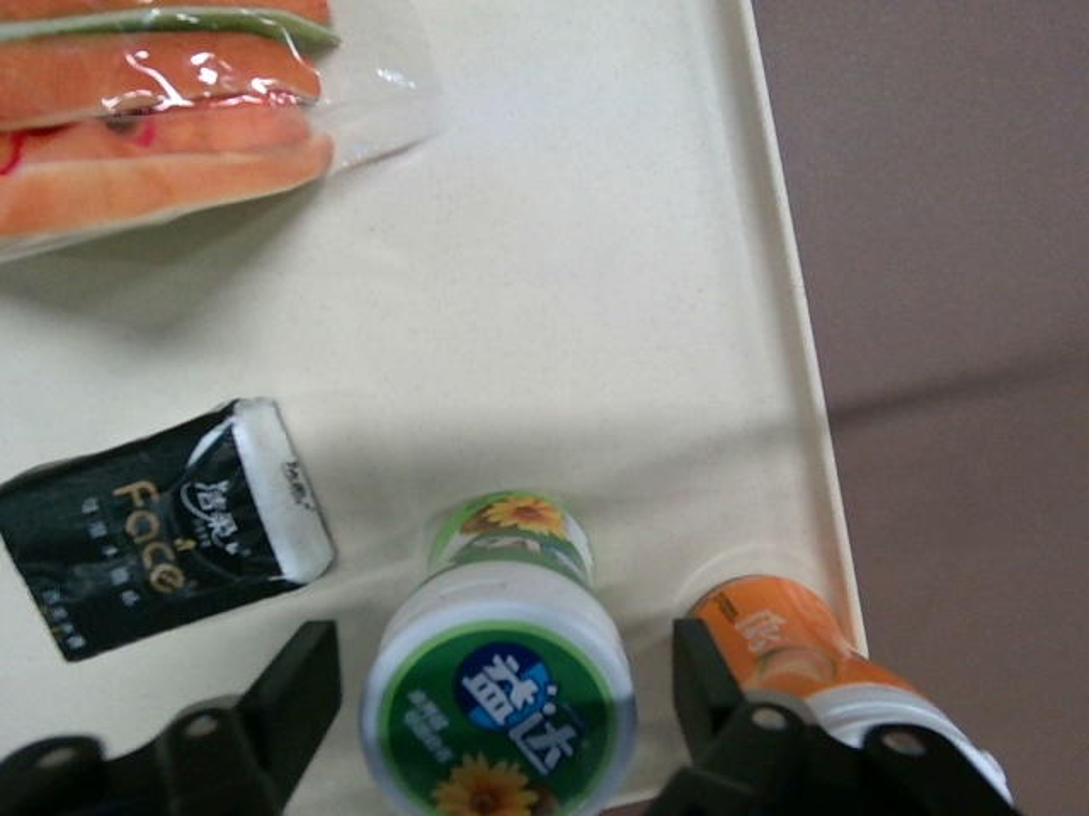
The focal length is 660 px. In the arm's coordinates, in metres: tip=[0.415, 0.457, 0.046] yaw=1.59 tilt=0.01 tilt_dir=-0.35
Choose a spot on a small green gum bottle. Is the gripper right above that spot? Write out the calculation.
Small green gum bottle: pixel (497, 682)
Spot straight below the gripper: (510, 633)
Gap right in the image: about 0.000 m
Gap up in the image: about 0.006 m (as if seen from straight overhead; perspective puts the point's pixel below the landing spot)
Image right, in the arm's axes = (cos(yaw), sin(yaw)) = (cos(1.59), sin(1.59)) = (-0.019, 1.000)
Image up, in the arm's axes = (-sin(yaw), cos(yaw)) = (-1.000, -0.019)
Move = gap right * image right + gap up * image up = 0.000 * (-0.019, 1.000) + 0.006 * (-1.000, -0.019) = (-0.006, 0.000) m
Goal = tip + move = (0.415, 0.457) + (-0.006, 0.000) = (0.409, 0.457) m
Distance to move = sqrt((-0.006)^2 + 0.000^2) = 0.006 m
Lined up (within 0.02 m)? 0.006 < 0.02, so yes
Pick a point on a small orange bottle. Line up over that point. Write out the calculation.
Small orange bottle: pixel (800, 653)
Spot straight below the gripper: (510, 633)
Gap right in the image: about 0.073 m
Gap up in the image: about -0.011 m
Image right, in the arm's axes = (cos(yaw), sin(yaw)) = (cos(1.59), sin(1.59)) = (-0.019, 1.000)
Image up, in the arm's axes = (-sin(yaw), cos(yaw)) = (-1.000, -0.019)
Move = gap right * image right + gap up * image up = 0.073 * (-0.019, 1.000) + (-0.011) * (-1.000, -0.019) = (0.010, 0.073) m
Goal = tip + move = (0.415, 0.457) + (0.010, 0.073) = (0.425, 0.530) m
Distance to move = sqrt(0.010^2 + 0.073^2) = 0.074 m
Already lined up (within 0.02 m)? 0.074 >= 0.02, so no
